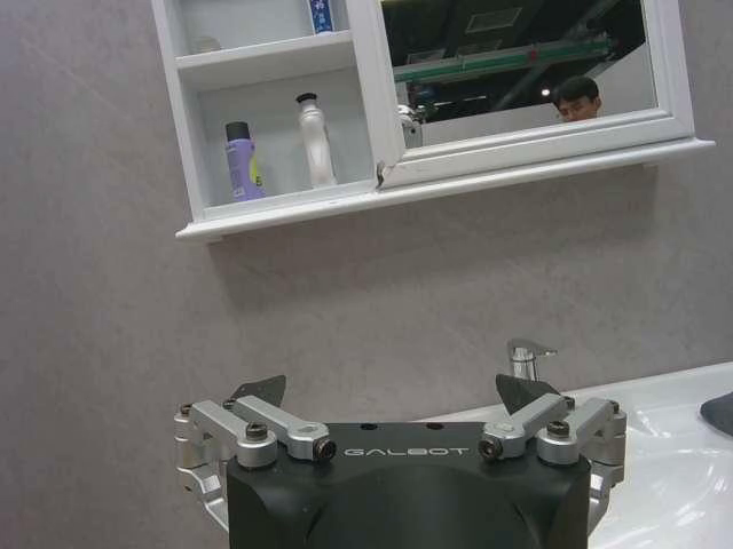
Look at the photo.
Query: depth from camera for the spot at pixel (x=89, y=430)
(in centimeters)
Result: 76.7 centimeters.
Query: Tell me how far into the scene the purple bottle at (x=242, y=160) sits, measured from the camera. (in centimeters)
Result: 66.2 centimeters.
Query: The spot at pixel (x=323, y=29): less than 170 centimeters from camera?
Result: Yes.
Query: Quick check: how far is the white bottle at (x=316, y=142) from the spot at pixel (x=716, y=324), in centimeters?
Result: 75.7 centimeters.
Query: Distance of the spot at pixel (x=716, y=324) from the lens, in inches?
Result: 31.1 inches.
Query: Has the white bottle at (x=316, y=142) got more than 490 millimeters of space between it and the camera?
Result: Yes.
